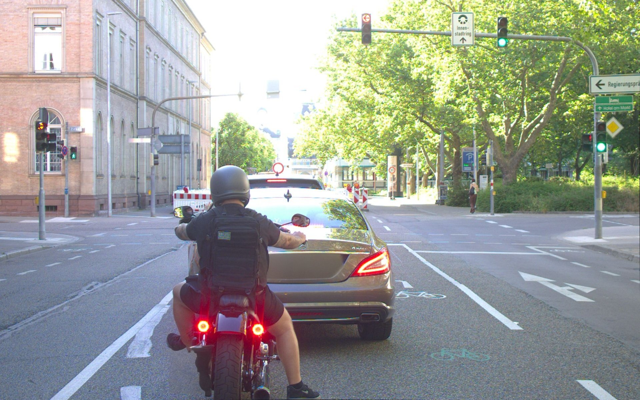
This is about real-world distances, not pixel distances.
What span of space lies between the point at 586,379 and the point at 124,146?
4646cm

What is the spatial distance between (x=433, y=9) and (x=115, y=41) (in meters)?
14.6

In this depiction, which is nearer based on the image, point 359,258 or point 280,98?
point 359,258

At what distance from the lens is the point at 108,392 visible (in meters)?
8.36

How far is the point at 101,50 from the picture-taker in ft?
158

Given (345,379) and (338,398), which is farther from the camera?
(345,379)

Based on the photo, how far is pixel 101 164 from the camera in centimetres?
4835

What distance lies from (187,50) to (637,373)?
2667 inches

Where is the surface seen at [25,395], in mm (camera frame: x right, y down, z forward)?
(-2121, 1439, 8295)

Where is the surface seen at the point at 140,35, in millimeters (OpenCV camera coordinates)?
(-9058, -8116, 58204)

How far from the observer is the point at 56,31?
159 feet

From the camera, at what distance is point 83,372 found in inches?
361

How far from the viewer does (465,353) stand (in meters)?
10.2

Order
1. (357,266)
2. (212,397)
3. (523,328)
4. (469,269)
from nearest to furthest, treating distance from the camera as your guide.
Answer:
(212,397), (357,266), (523,328), (469,269)

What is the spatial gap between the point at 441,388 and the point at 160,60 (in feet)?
185

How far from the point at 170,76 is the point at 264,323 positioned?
61.5m

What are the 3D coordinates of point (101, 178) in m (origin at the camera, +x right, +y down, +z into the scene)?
(-9.15, -0.73, 48.35)

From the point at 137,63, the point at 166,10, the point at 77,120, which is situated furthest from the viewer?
the point at 166,10

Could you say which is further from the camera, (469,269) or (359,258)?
(469,269)

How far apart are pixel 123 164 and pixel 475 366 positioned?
45610 millimetres

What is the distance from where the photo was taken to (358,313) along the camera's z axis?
9.67 meters

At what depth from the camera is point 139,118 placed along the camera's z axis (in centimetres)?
5787

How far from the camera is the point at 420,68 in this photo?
6941cm
